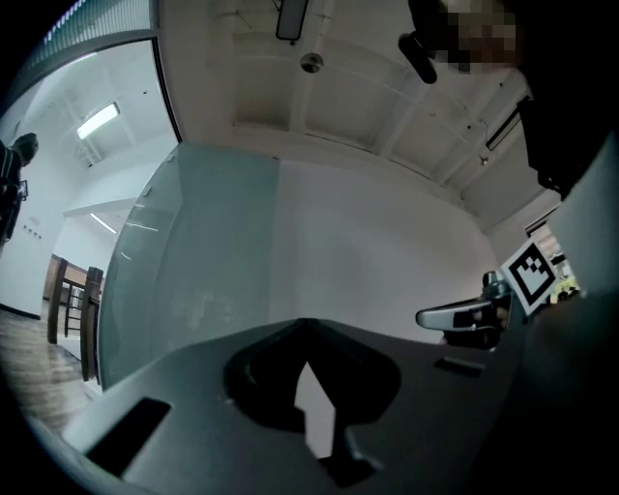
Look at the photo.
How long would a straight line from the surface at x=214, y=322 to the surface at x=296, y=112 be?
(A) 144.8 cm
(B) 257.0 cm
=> B
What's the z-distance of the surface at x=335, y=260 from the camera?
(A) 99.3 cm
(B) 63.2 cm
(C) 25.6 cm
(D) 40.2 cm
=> A
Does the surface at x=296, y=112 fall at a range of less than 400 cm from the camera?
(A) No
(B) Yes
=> B
